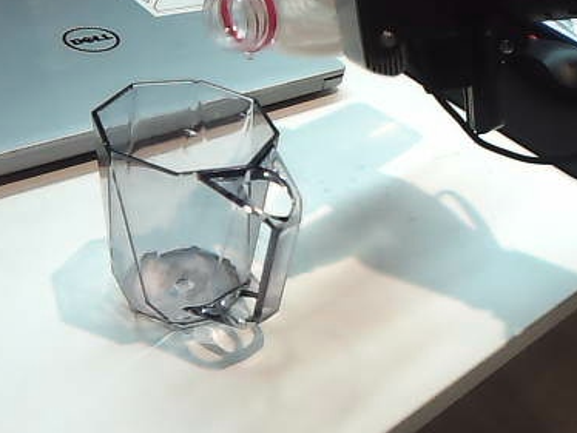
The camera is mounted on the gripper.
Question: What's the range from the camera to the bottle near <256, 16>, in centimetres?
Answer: 33.8 centimetres.

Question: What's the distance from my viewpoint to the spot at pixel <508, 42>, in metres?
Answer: 0.352 metres.

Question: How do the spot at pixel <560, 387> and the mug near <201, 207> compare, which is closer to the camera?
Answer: The mug near <201, 207>.

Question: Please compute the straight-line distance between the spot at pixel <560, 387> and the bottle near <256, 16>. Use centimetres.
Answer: 119.5 centimetres.

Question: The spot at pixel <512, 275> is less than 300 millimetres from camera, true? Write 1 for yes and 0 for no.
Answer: 0

